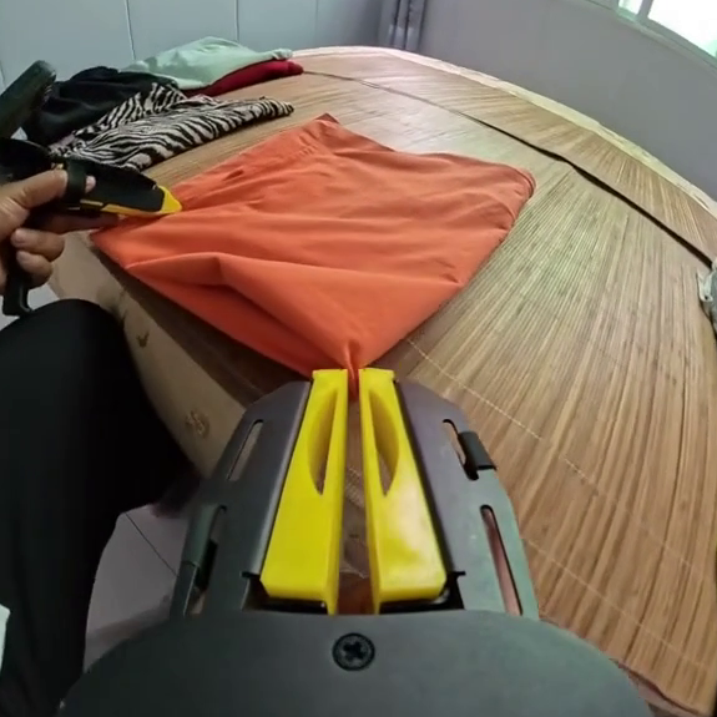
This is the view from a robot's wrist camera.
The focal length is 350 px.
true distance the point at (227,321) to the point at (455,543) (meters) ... 0.184
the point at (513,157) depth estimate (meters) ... 0.508
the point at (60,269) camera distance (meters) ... 0.336
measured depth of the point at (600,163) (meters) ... 0.602
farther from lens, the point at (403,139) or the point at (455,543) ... point at (403,139)
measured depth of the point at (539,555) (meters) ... 0.158
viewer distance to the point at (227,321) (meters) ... 0.205
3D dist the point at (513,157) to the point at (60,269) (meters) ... 0.698
